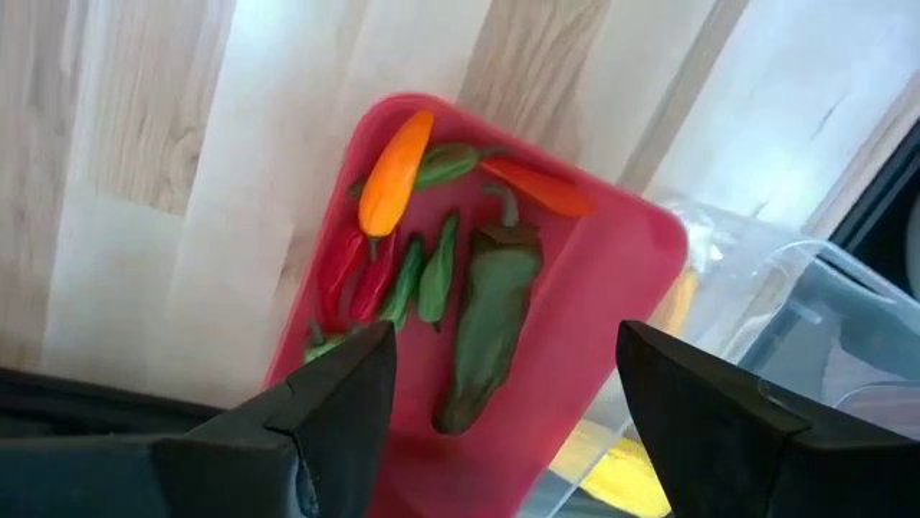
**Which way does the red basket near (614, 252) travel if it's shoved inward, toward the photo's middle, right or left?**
left

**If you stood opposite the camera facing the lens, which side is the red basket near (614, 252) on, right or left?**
left

